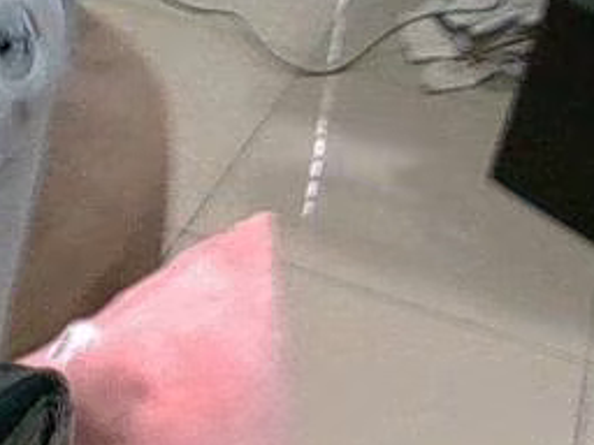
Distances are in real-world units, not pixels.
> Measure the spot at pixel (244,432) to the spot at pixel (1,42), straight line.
46.0 cm
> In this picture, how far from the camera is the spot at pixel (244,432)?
67.1 cm
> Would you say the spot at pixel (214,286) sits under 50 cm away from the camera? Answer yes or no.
no
